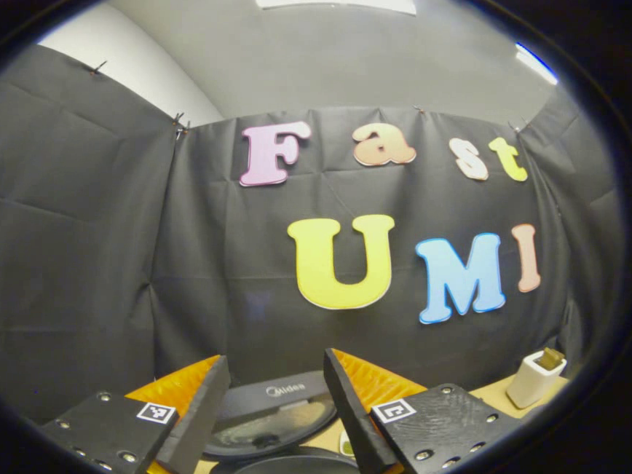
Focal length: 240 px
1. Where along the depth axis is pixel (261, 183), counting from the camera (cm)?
It's about 84.5 centimetres away.
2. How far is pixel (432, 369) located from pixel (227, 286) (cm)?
That's roughly 79.6 centimetres.
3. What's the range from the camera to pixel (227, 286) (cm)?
It's roughly 72.5 centimetres from the lens.
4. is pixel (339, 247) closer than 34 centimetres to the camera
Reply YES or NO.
NO
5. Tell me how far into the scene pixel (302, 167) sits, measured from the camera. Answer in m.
About 0.859 metres from the camera.
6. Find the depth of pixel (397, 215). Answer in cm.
I'd estimate 77.5 centimetres.
